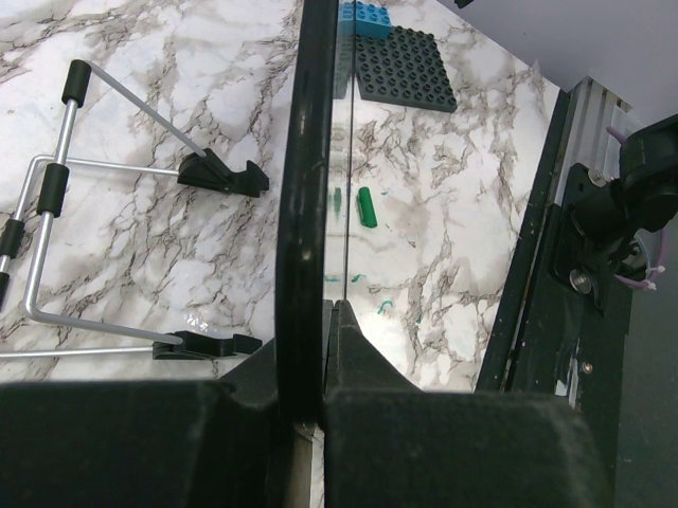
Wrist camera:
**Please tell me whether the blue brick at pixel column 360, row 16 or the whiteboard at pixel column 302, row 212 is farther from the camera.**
The blue brick.

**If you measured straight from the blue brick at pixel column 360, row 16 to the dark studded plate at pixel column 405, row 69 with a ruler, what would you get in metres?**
0.08 m.

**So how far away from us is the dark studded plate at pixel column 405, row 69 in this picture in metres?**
0.51 m.

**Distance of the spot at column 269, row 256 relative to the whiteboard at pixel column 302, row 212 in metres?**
0.29 m.

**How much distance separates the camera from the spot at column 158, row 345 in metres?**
0.28 m.

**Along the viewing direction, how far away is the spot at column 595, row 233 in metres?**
0.48 m.

